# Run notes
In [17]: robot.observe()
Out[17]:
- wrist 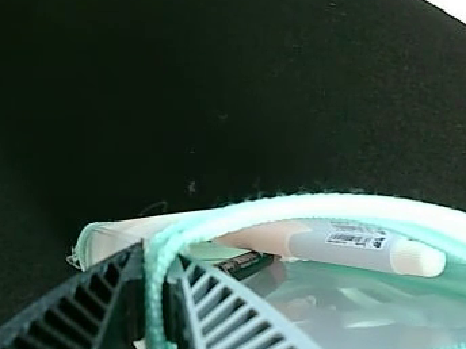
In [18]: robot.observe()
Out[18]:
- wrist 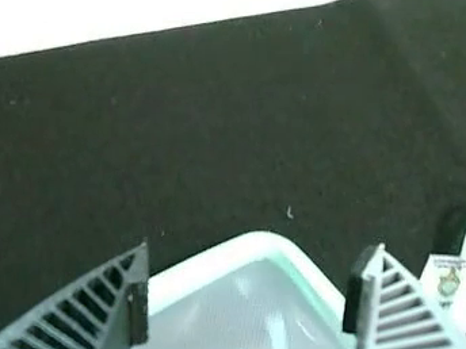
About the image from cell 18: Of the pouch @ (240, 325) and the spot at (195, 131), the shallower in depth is the pouch @ (240, 325).
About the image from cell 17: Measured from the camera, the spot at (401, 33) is 284 mm away.
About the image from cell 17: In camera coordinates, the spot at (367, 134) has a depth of 280 mm.
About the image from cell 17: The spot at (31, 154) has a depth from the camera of 240 mm.
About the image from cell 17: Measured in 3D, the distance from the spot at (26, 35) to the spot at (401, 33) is 164 mm.
